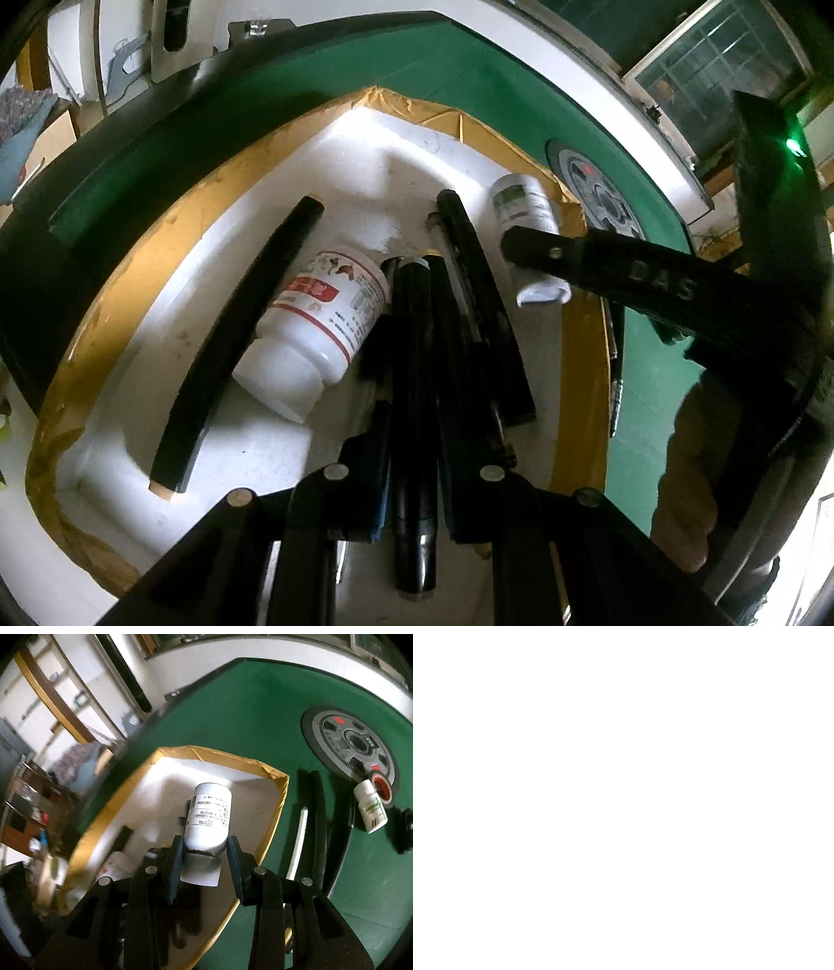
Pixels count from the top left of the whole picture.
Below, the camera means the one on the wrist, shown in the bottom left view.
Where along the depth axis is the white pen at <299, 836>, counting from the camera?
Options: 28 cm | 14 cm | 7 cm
14 cm
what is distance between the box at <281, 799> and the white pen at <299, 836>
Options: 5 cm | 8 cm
5 cm
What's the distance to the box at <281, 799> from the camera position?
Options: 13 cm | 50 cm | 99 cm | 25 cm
13 cm
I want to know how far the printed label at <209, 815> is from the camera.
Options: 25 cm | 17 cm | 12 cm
12 cm
